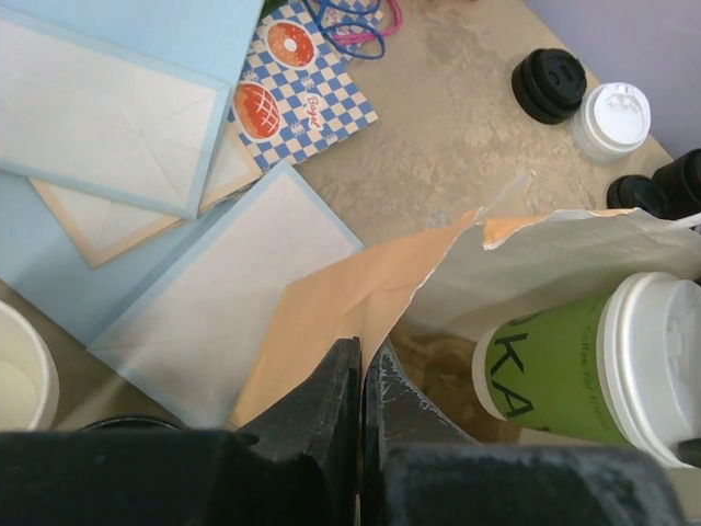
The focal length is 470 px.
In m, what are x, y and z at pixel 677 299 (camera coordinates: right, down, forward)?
(0.145, 0.016, 0.196)

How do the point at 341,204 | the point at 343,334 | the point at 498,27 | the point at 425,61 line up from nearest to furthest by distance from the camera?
the point at 343,334, the point at 341,204, the point at 425,61, the point at 498,27

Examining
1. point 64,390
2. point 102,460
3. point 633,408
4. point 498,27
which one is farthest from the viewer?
point 498,27

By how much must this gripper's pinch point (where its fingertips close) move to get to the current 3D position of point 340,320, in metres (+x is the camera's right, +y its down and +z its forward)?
(-0.008, -0.007, 0.008)

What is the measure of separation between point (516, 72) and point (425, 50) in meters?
0.118

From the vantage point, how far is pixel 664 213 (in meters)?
0.558

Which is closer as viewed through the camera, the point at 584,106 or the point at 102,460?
the point at 102,460

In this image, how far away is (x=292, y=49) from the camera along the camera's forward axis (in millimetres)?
447

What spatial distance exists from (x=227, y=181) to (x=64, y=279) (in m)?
0.139

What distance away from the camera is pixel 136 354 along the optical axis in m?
0.341

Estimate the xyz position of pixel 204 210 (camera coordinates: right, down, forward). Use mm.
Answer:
(-117, -42, 390)

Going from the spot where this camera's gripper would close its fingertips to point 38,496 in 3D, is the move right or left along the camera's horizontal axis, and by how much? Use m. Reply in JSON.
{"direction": "left", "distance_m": 0.025}

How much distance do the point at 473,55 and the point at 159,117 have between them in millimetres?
370

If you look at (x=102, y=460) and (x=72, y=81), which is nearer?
(x=102, y=460)

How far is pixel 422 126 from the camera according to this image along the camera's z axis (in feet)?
1.639

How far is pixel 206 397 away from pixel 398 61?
388 mm

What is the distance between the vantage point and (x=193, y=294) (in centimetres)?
36.5

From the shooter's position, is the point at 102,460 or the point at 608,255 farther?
the point at 608,255

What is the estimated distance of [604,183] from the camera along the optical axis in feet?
1.863

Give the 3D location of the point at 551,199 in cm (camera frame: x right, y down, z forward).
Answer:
(23.5, -7.4, 53.2)

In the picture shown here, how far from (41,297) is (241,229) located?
146mm

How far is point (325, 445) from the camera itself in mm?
70

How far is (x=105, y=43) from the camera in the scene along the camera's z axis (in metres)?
0.358

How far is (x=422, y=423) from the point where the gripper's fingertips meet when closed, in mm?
69

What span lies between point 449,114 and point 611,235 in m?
0.349

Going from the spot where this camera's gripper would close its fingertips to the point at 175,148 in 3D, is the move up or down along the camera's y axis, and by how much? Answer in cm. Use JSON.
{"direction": "up", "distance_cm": 11.3}

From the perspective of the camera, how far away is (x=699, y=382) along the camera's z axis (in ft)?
0.629
